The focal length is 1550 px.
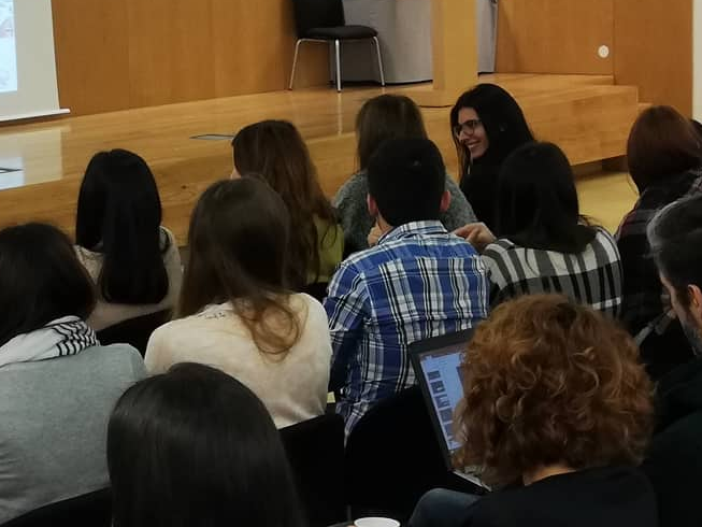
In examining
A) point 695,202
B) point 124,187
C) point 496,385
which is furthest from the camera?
point 124,187

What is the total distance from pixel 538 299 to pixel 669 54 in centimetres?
972

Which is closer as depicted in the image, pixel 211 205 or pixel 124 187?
pixel 211 205

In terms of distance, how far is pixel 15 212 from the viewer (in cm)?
727

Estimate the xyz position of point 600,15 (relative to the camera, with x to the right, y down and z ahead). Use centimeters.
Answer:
(190, -191, 1211)

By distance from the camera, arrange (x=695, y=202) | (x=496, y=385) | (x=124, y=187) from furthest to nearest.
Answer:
(x=124, y=187) → (x=695, y=202) → (x=496, y=385)

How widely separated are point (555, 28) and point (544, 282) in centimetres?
883

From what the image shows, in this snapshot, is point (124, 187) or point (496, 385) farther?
point (124, 187)

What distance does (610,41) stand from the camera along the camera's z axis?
12100 mm

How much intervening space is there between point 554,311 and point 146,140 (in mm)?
7155

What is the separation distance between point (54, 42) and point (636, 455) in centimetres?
874

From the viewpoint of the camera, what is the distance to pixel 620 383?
2320mm

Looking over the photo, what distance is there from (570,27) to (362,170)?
25.3 ft

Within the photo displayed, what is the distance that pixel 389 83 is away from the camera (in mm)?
11892

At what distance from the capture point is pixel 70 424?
9.23 ft

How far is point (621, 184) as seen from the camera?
434 inches

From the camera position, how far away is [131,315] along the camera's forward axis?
3.94 meters

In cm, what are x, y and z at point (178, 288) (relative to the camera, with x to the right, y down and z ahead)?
(-44, 6, 394)

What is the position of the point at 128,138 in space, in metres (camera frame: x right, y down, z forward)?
(-1.37, -0.77, 9.46)

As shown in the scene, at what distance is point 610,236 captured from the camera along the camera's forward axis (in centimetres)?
410

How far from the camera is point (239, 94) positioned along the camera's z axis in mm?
11869

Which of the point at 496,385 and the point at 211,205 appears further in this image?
the point at 211,205

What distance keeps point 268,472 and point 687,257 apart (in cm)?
124
